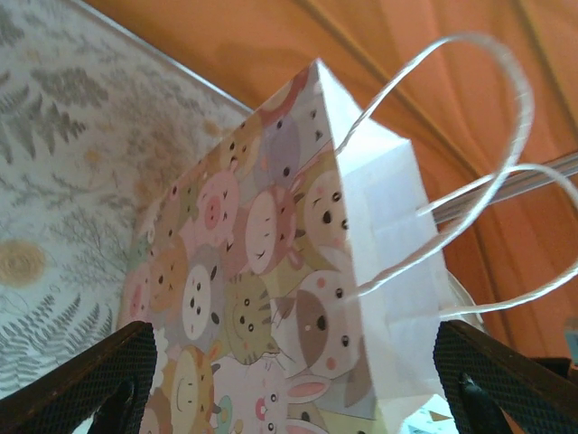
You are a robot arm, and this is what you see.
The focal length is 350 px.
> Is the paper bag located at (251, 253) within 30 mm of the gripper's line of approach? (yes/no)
no
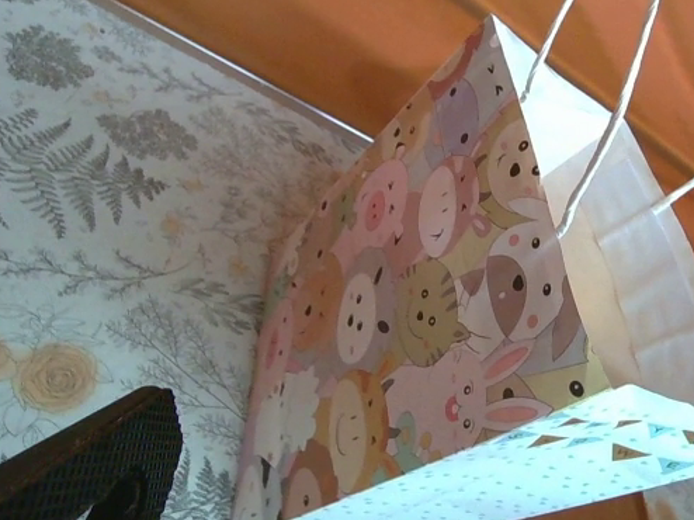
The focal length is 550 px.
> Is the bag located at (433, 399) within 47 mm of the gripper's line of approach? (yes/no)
no
